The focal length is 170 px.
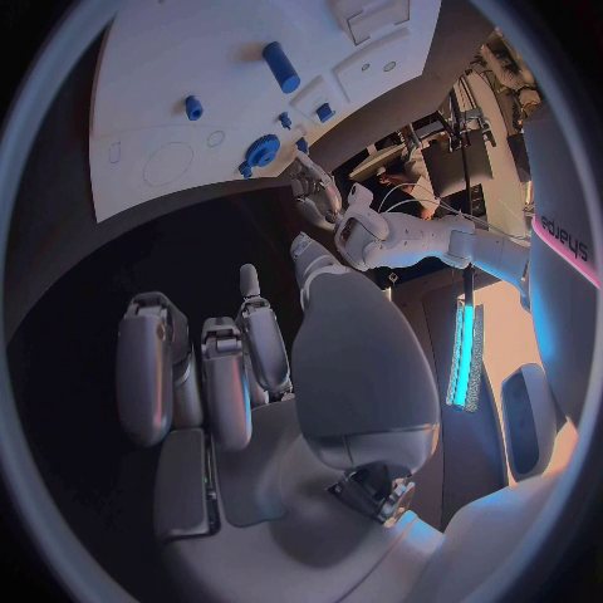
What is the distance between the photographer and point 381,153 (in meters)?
1.211

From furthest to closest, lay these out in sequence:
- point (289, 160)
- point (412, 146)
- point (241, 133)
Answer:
1. point (412, 146)
2. point (289, 160)
3. point (241, 133)

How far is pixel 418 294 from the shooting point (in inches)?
79.53

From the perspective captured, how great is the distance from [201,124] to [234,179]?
6.34 inches

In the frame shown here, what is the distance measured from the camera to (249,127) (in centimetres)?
17.9

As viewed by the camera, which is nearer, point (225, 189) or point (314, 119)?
point (314, 119)

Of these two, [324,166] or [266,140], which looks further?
[324,166]

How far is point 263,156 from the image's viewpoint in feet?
0.774

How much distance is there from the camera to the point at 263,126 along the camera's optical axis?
19.2cm

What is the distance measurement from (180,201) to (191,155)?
0.333ft

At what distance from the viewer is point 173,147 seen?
0.126m

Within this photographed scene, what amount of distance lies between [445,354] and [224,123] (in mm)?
2058

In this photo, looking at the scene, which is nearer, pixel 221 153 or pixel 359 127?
pixel 221 153

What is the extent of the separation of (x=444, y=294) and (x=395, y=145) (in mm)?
1587

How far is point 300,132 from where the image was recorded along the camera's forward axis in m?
0.257

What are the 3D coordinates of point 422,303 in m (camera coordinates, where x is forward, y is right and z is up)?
(1.890, 1.673, -0.031)

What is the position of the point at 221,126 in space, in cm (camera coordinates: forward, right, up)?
(14.7, -8.8, 16.4)

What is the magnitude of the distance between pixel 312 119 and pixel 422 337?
6.739 ft

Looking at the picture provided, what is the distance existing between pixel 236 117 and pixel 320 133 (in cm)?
22.3

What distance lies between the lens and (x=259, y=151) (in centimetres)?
22.9

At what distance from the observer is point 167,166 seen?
14.2 centimetres

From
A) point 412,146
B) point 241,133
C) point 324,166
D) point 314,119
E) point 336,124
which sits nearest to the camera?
point 241,133

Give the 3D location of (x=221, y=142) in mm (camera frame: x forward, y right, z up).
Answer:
(174, -99, 167)
